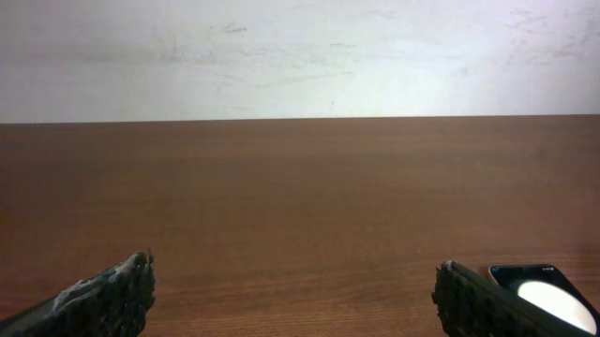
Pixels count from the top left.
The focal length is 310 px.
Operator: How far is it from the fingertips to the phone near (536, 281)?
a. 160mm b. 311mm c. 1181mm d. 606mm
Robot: b
